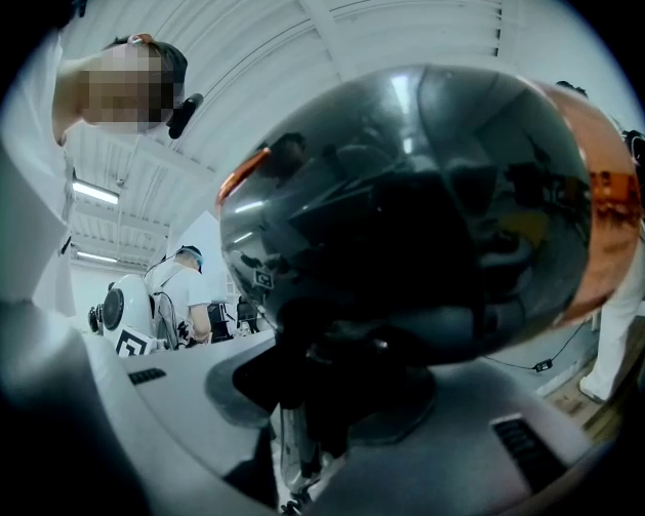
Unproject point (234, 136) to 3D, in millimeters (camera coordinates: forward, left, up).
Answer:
(1236, 945, 1277)

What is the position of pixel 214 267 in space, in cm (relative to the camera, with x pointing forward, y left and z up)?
(331.9, 262.4, -24.4)

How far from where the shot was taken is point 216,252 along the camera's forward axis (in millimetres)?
3474

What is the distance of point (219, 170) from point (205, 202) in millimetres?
614

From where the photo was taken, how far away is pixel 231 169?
61.74 inches

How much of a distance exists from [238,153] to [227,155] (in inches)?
5.60

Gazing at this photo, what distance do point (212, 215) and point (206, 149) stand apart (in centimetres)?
304.2

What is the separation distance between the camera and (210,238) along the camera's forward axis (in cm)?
339.4

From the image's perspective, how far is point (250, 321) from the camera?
229.6 centimetres

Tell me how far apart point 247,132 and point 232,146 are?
241 millimetres

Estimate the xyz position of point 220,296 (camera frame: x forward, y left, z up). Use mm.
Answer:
(3216, 2391, -936)

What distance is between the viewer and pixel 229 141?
49.58 inches

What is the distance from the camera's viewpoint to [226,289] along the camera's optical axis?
342.0cm

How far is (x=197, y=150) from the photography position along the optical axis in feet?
3.991

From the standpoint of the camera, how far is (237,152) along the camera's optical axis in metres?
1.398

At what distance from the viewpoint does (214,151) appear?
4.296ft
